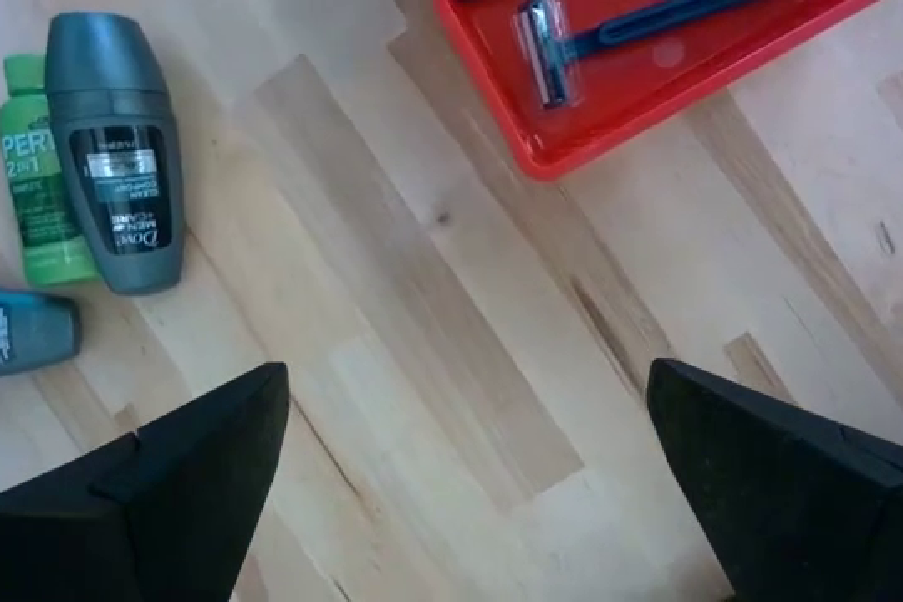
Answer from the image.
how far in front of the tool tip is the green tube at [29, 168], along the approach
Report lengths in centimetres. 13.4 centimetres
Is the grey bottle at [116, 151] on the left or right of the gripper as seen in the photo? left
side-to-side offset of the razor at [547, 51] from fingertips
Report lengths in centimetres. 3.2 centimetres to the right
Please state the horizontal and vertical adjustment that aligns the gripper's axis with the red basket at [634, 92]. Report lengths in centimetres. 6.9 centimetres to the right / 5.8 centimetres up
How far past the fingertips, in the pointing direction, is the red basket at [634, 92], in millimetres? 134 millimetres
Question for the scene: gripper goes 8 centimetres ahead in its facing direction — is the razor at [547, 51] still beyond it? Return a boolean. true
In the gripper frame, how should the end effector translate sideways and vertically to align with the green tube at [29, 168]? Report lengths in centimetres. 18.0 centimetres to the left / 2.9 centimetres up
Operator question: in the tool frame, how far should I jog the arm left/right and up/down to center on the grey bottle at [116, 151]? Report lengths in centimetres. 13.4 centimetres to the left / 3.7 centimetres up
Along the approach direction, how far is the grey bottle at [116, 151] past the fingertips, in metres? 0.120 metres
